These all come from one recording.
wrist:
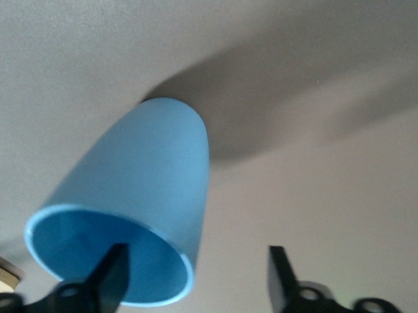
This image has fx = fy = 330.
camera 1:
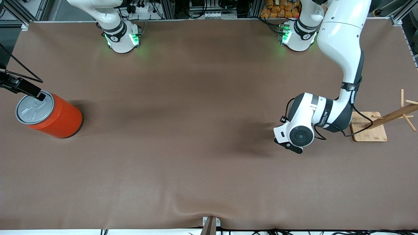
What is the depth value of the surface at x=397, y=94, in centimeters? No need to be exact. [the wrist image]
19 cm
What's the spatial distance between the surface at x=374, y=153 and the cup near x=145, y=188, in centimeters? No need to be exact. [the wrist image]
16 cm
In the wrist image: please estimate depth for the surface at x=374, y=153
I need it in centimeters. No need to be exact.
22 cm
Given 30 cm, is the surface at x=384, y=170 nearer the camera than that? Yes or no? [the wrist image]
yes
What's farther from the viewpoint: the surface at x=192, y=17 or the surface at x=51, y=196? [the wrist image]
the surface at x=192, y=17
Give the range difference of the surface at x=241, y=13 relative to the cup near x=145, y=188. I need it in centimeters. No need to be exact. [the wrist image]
3 cm
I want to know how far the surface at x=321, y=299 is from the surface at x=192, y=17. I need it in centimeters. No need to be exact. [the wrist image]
15 cm
